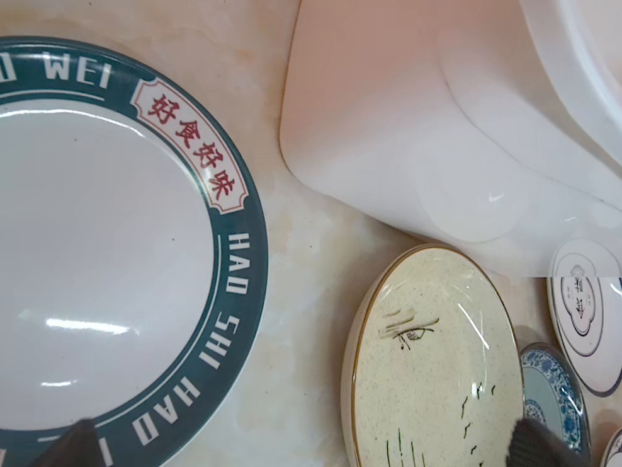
Question: How far to the left or right of where the gripper is pointing is the lettered plate @ (5, 253) (cm)?
Answer: Left 12.4 cm.

Question: After going 3.7 cm forward, am I still short of the lettered plate @ (5, 253)?
Answer: Yes.

